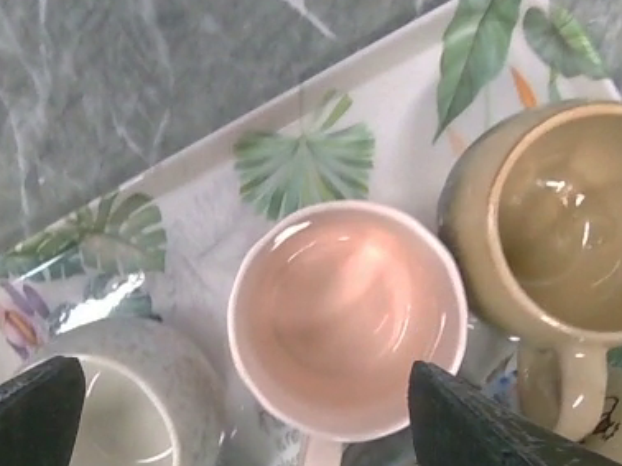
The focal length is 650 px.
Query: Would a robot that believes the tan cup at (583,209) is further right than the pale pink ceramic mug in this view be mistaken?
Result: no
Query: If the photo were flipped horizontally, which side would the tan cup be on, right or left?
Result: left
